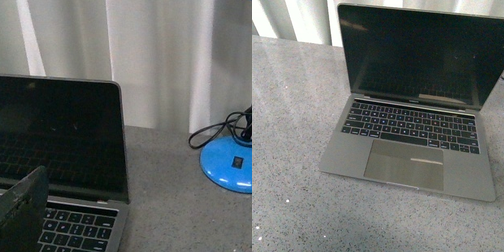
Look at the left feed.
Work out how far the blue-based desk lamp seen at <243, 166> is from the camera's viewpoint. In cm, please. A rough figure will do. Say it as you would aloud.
fifty-two centimetres
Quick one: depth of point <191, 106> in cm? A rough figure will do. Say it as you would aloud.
sixty-three centimetres
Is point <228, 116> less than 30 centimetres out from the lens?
no
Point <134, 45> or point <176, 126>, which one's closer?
point <134, 45>
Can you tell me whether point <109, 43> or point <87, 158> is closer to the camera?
point <87, 158>
